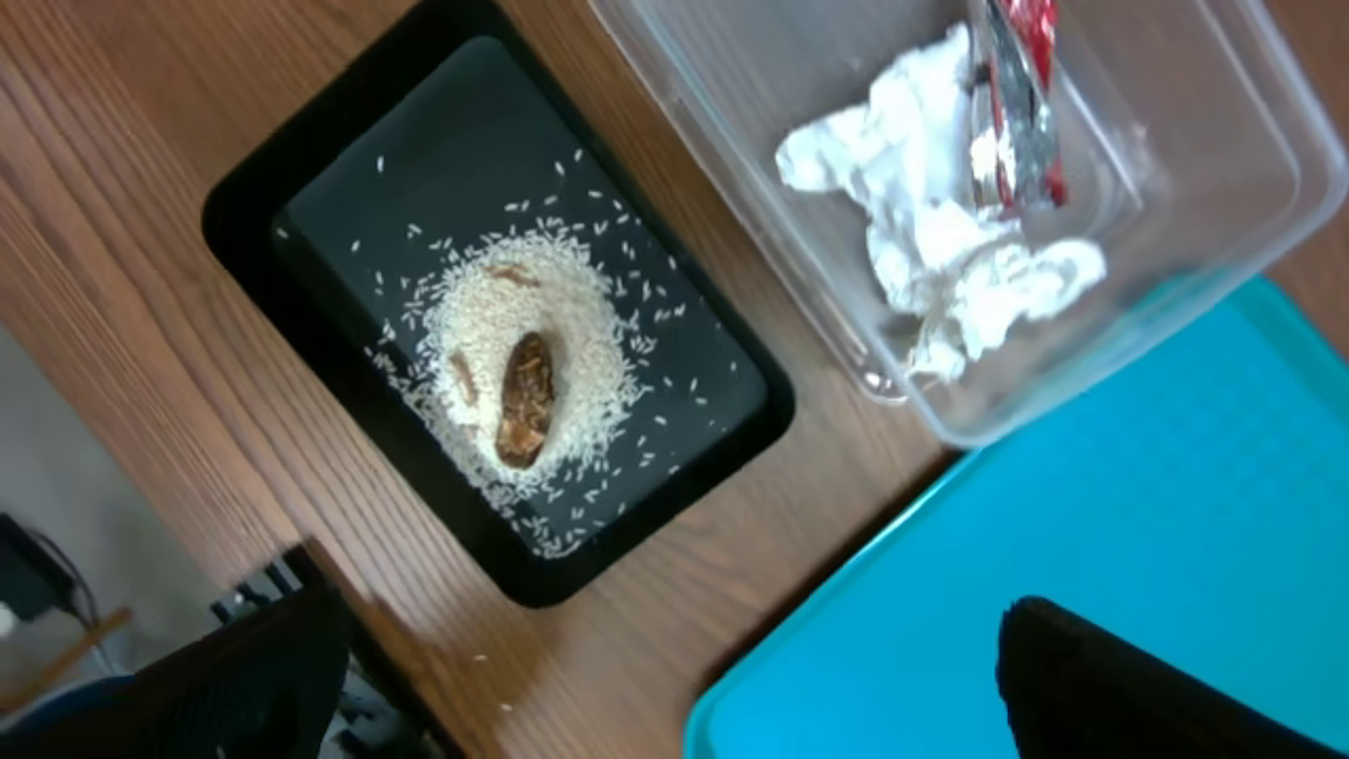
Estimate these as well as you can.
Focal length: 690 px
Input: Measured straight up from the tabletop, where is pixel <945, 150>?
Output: about 1.9 inches
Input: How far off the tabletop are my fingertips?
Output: about 11.2 inches
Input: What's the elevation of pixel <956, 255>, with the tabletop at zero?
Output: about 2.0 inches
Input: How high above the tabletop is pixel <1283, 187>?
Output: about 3.6 inches
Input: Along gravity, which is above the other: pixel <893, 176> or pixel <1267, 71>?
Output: pixel <1267, 71>
